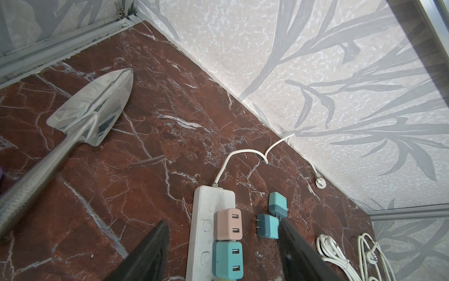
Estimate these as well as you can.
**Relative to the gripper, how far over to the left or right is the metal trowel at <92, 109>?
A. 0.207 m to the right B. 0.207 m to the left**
B.

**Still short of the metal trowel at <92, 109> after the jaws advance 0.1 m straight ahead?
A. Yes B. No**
A.

